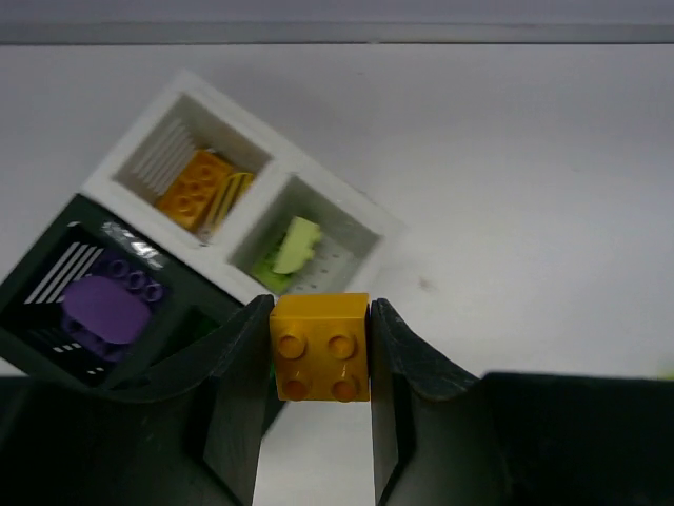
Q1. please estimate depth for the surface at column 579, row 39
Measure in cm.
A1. 46.4 cm

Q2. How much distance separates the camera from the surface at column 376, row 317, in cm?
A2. 12.1 cm

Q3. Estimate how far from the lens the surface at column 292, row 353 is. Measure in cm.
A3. 12.8 cm

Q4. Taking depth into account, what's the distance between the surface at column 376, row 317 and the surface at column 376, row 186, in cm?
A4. 31.2 cm

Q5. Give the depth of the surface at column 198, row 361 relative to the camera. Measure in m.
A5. 0.088 m

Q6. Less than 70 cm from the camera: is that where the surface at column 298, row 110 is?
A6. yes

